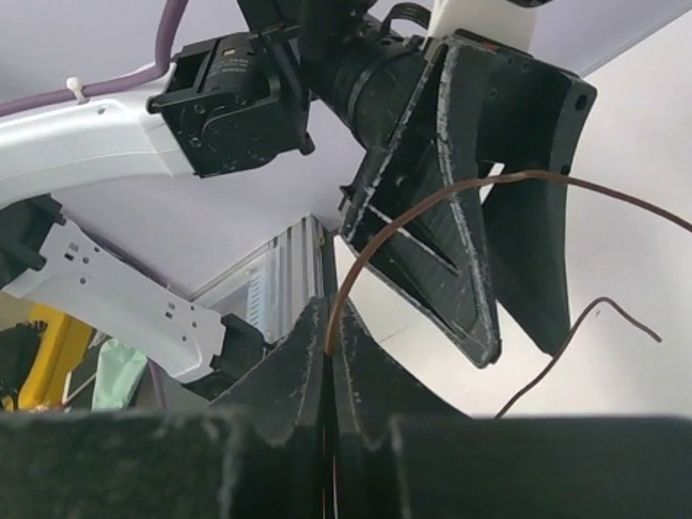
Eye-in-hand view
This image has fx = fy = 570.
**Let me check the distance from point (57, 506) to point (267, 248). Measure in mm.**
882 millimeters.

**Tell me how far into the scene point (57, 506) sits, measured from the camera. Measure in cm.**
3.1 centimeters.

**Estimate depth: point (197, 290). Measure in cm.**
97.0 centimeters.

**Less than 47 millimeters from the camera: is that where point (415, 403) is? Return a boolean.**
False

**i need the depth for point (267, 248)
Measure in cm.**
90.5 centimeters.

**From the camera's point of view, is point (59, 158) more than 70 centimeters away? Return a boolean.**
False

